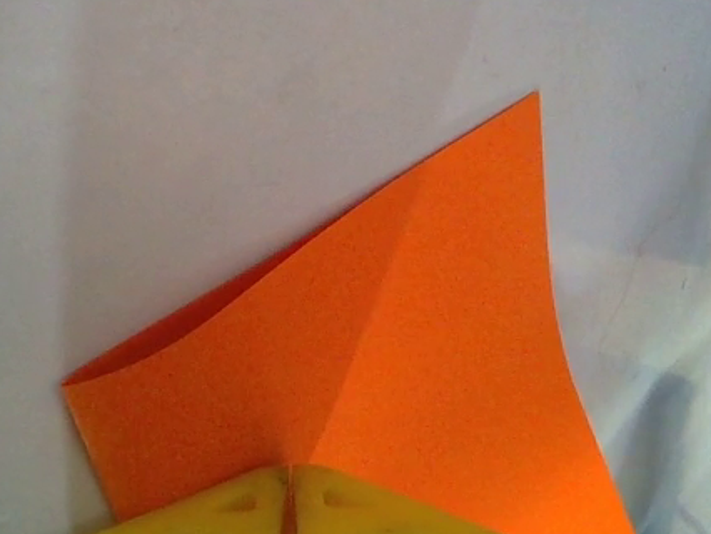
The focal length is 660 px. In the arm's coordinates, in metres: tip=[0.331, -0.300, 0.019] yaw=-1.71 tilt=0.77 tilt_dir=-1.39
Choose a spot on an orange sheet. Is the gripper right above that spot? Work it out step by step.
Orange sheet: at (388, 351)
Spot straight below the gripper: (277, 492)
Error right in the image ≈ 0.023 m
Error up in the image ≈ 0.015 m
Image right, in the arm's axes = (cos(yaw), sin(yaw)) = (cos(-1.71), sin(-1.71)) = (-0.139, -0.990)
Image up, in the arm's axes = (-sin(yaw), cos(yaw)) = (0.990, -0.139)
Move = error right × image right + error up × image up = 0.023 × (-0.139, -0.990) + 0.015 × (0.990, -0.139) = (0.012, -0.025) m
Target = tip + move = (0.331, -0.300) + (0.012, -0.025) = (0.343, -0.325) m
Distance to move = √(0.012² + (-0.025)²) = 0.028 m
Lined up (within 0.02 m)? 0.028 ≥ 0.02, so no
